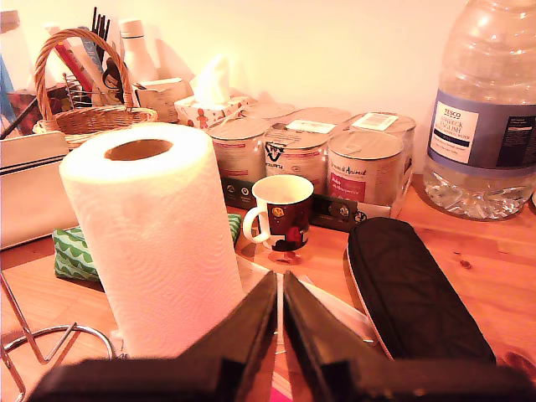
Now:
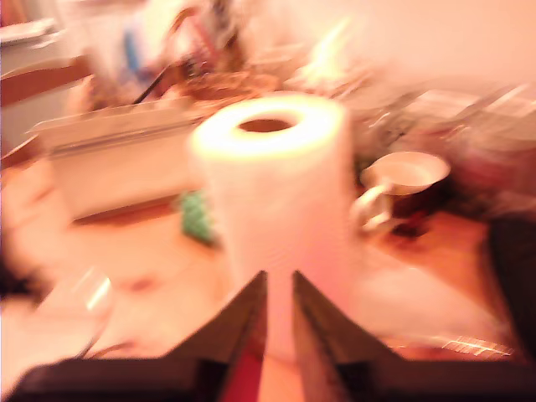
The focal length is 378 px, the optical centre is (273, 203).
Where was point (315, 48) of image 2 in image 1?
[191, 83]
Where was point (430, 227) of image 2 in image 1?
[306, 240]
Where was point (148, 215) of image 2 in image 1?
[17, 260]
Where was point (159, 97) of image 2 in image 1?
[26, 133]
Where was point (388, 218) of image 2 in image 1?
[268, 235]
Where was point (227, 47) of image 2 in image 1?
[101, 81]
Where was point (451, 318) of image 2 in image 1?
hidden
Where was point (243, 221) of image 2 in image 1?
[115, 249]
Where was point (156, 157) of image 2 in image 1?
[22, 196]
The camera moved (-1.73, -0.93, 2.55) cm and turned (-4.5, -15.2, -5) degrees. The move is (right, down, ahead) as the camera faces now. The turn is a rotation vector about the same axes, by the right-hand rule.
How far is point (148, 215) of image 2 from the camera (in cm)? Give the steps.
Match in image 1: (17, 260)
Lens distortion: small
Without the rotation = (17, 260) rotated by (4.5, 15.2, 5) degrees = (142, 209)
Disparity in x = 142 - 148 = -6 px, too small to triangulate
Depth by eye ~ 58.3 cm
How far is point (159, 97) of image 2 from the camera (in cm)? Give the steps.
Match in image 1: (26, 133)
Lens distortion: small
Without the rotation = (26, 133) rotated by (4.5, 15.2, 5) degrees = (155, 97)
Disparity in x = 155 - 159 = -4 px, too small to triangulate
Depth by eye ~ 90.2 cm
